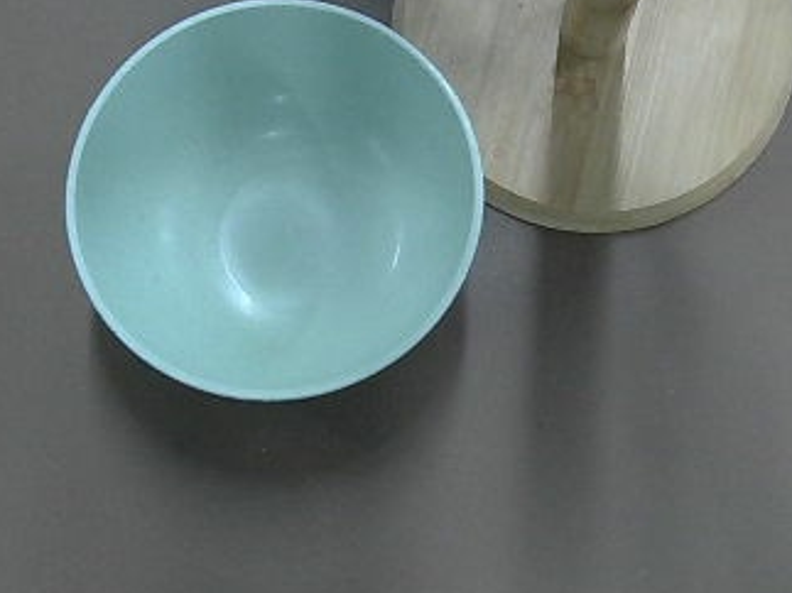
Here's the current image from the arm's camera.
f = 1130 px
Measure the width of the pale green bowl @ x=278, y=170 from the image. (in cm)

13.4 centimeters

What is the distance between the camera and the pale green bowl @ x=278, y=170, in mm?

415 millimeters

